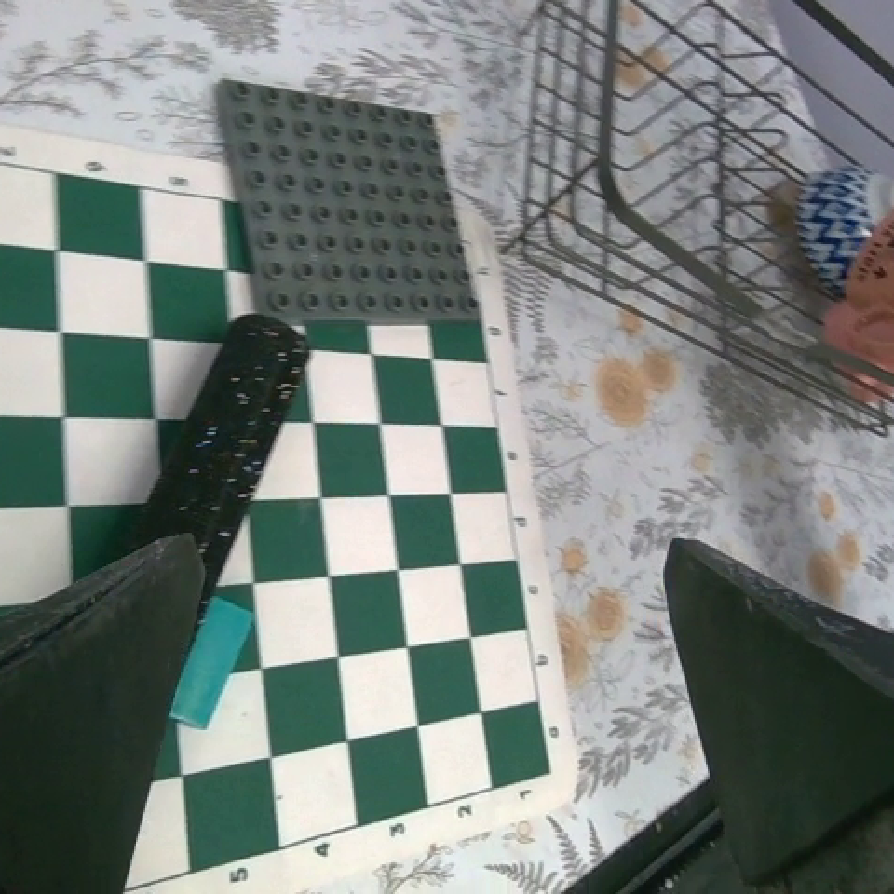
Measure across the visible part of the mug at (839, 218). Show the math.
Real size ≈ 8.1 cm
Endpoints: (807, 259), (876, 174)
Apparent size = sqrt((876 - 807)^2 + (259 - 174)^2) = 109 px
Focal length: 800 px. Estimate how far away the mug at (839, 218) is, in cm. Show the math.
Depth = focal length * real size / apparent size = 800 * 8.1 / 109 = 59.4 cm
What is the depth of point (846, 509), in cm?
61.5
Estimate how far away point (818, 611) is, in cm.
10.4
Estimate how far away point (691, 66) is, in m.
0.645
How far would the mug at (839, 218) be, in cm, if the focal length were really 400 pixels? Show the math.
Depth = focal length * real size / apparent size = 400 * 8.1 / 109 = 29.7 cm
